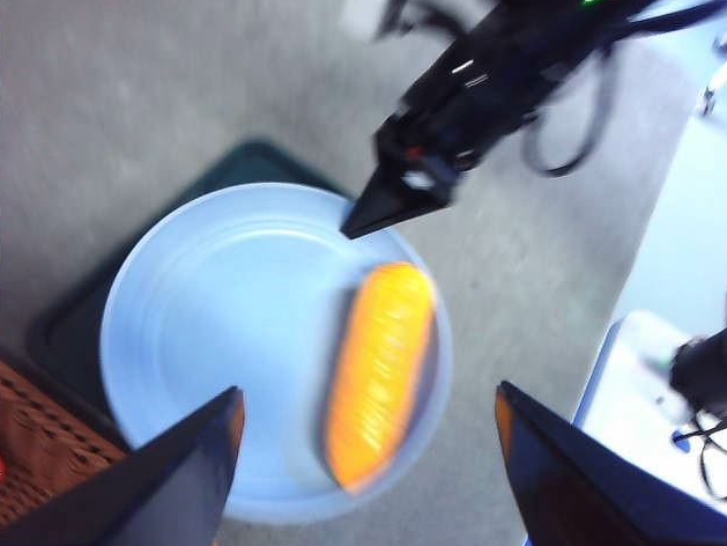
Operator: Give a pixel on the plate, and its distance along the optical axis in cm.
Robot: column 225, row 342, 35.2 cm
